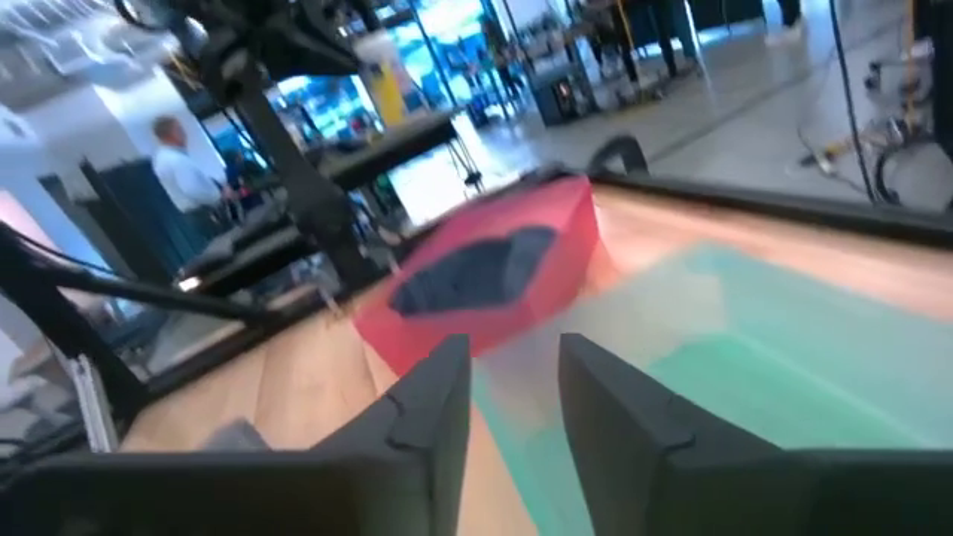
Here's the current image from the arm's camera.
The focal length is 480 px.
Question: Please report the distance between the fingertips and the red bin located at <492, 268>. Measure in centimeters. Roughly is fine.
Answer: 33cm

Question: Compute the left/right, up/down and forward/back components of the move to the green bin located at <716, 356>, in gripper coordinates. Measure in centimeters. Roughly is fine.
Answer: Right 15cm, down 11cm, forward 19cm

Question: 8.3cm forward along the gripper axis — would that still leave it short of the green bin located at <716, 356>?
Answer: Yes

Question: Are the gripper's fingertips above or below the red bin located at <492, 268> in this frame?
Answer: Below

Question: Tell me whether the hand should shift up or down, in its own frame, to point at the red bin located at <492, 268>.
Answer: Down

